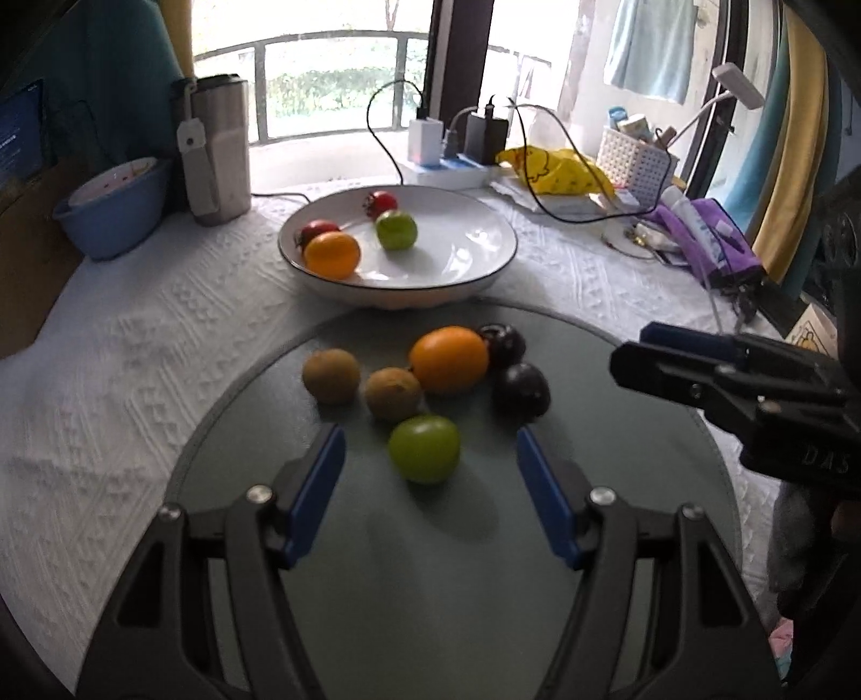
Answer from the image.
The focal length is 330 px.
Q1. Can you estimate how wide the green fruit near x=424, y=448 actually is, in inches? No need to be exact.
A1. about 1 inch

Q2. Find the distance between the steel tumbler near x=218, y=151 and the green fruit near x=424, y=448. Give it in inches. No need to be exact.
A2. about 12 inches

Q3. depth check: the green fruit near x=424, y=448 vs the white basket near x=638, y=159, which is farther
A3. the white basket

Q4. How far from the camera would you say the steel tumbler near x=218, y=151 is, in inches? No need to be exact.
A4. about 9 inches

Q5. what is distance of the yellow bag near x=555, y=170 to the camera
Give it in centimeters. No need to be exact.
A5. about 31 centimeters

